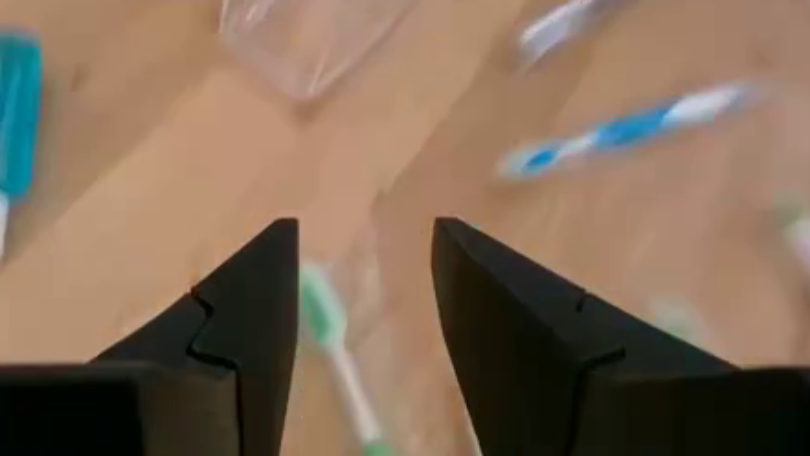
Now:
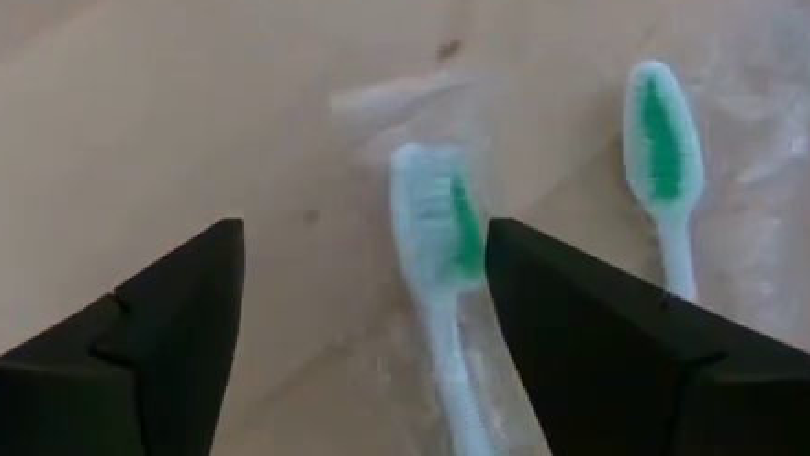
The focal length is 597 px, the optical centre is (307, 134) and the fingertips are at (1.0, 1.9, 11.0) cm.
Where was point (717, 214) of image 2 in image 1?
[358, 337]
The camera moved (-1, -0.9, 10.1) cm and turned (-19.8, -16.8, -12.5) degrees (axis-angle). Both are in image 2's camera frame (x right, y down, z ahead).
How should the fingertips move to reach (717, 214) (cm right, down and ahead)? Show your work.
Same point in image 1: (358, 337)
Lens distortion: small
With the camera's turn undone = (358, 337) rotated by (19.8, 16.8, 12.5) degrees = (512, 155)
Parallax in x = 512 - 717 = -205 px
Pixels from centre = 512 - 307 = 205 px
Depth = (focal length × move right - pixels from centre × move ahead) / parallax = (597 × (-1) - 205 × 10.1) / (-205) = (-597 - 2070.5) / (-205) = -2667.5 / (-205) = 13.0 cm
Right of the camera = (x - centre x) × depth / focal length = (717 - 307) × 13.0 / 597 = 8.9 cm
Down from the camera = (y - centre y) × depth / focal length = (214 - 134) × 13.0 / 597 = 1.7 cm
From the fingertips = (right, down, depth) - fingertips = (8.9, 1.7, 13.0) - (1.0, 1.9, 11.0) = (7.9, -0.2, 2.0) cm
If I closed now, would that point be between the fingertips? no
